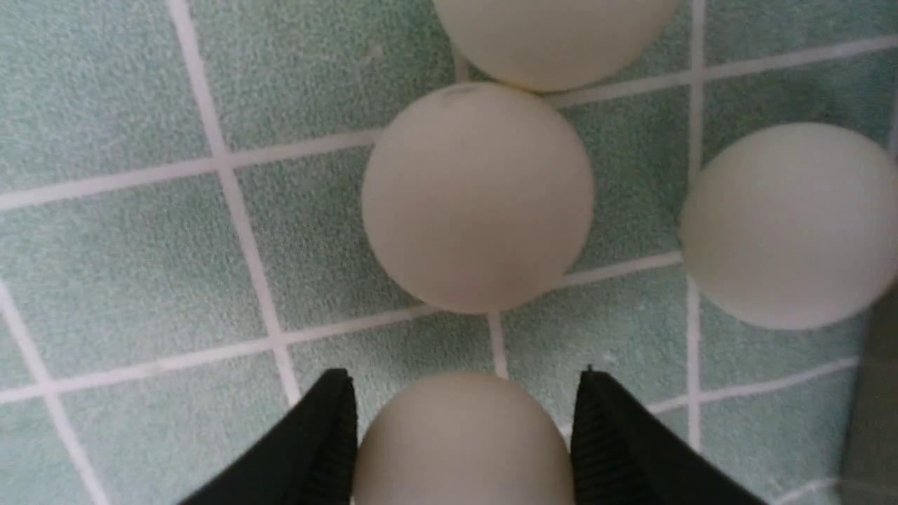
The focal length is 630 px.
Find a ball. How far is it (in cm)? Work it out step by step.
Pixel: (790, 216)
Opposite edges: (789, 125), (789, 329)
Size in the image = 329 - 125 = 204 px
True size ~ 3.7 cm
Distance from the camera = focal length * true size / size in the image = 630 * 3.7 / 204 = 11.4 cm
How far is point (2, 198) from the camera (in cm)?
11.7
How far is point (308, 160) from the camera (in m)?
0.123
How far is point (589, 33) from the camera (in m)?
0.095
